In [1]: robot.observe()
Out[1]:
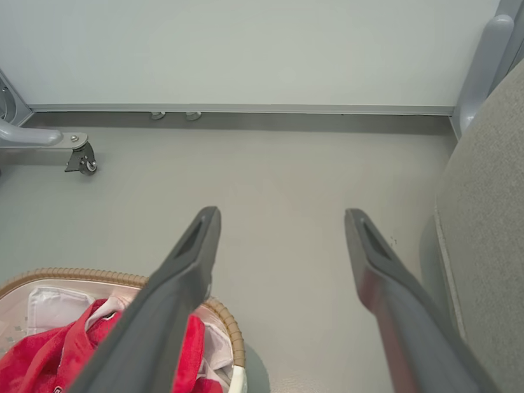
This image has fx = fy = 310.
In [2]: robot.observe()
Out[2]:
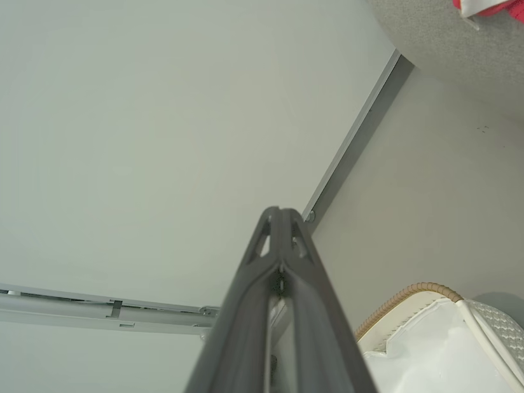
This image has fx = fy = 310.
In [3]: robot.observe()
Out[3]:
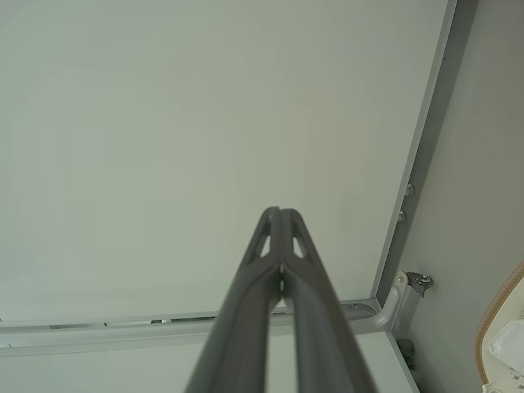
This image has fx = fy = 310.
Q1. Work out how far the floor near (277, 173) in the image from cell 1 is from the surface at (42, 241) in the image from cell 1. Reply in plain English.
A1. Looks like 443mm.

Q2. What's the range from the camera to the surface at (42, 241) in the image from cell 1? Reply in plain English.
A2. Roughly 564mm from the viewpoint.

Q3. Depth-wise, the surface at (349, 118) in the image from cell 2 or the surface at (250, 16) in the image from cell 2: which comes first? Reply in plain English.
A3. The closer one is the surface at (250, 16) in the image from cell 2.

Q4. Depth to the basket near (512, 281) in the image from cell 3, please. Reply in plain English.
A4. Approximately 387mm.

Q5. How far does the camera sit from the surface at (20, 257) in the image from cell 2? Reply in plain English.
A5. It's roughly 770mm from the lens.

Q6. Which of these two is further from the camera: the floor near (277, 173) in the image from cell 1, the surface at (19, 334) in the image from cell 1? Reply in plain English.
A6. The floor near (277, 173) in the image from cell 1 is the farther one.

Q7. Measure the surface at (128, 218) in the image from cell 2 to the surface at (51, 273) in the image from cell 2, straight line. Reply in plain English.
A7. Roughly 267mm.

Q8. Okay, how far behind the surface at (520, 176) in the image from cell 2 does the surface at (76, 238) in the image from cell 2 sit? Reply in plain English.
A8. My estimate is 331mm.

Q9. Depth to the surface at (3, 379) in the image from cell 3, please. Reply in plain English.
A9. About 787mm from the camera.

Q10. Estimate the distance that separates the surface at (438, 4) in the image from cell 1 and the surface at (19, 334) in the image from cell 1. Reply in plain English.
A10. About 688mm.

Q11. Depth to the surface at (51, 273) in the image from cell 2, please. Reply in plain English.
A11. It's roughly 814mm from the lens.

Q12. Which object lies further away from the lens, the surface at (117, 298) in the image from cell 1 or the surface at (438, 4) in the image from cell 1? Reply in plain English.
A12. The surface at (438, 4) in the image from cell 1 is deeper.

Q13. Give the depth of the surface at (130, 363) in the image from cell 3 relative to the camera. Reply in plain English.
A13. Maybe 839mm.

